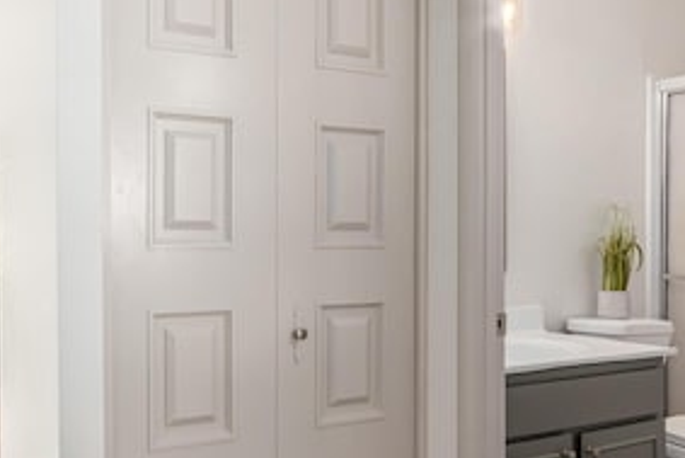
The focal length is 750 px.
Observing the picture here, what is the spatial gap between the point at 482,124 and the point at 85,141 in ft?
3.48

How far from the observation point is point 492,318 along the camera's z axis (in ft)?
6.88

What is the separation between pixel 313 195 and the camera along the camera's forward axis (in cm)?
205

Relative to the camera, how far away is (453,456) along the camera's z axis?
2.15m

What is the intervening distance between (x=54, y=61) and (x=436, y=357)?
4.36ft

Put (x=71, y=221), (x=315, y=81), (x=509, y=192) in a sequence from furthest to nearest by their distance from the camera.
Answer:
(x=509, y=192) → (x=315, y=81) → (x=71, y=221)

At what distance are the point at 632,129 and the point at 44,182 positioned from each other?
8.89ft

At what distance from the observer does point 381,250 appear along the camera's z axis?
2.18 m

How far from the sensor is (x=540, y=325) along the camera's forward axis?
10.4 feet

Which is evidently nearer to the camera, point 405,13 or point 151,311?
point 151,311

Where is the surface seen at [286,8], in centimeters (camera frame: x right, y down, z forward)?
(-16, -59, 199)

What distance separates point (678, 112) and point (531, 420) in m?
1.83

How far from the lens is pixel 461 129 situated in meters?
2.13

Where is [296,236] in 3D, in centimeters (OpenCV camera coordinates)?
(-13, 2, 202)

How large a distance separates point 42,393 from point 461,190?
1.24 m

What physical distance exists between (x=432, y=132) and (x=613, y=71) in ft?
5.17

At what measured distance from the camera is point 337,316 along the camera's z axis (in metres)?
2.11

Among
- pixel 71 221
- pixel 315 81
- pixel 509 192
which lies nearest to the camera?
pixel 71 221

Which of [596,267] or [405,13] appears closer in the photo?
[405,13]

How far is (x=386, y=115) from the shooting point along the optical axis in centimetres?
219

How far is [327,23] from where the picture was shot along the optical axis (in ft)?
6.80

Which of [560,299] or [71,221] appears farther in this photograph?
[560,299]

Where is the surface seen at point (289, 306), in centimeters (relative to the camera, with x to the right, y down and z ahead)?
(-15, 21, 201)
